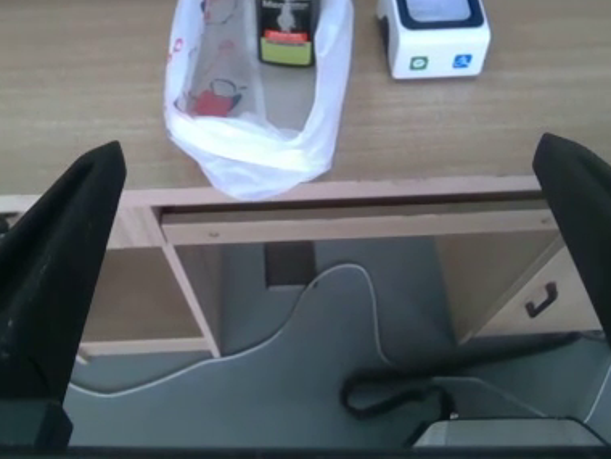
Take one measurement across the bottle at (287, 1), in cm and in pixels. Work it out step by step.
Real size ≈ 6.0 cm
Edges: (256, 3), (319, 1)
Size in the image = √((319 − 256)² + (3 − 1)²) = 63 px
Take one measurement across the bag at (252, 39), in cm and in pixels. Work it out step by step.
Real size ≈ 15.9 cm
Edges: (172, 29), (349, 52)
Size in the image = √((349 − 172)² + (52 − 29)²) = 178 px
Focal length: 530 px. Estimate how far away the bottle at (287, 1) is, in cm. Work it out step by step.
Depth = focal length × real size ÷ size in the image = 530 × 6.0 ÷ 63 = 50.5 cm
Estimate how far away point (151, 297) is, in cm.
106.7
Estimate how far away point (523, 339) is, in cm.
112.5
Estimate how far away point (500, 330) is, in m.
1.016
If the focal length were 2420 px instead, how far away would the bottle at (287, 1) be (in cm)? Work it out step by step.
Depth = focal length × real size ÷ size in the image = 2420 × 6.0 ÷ 63 = 230.5 cm
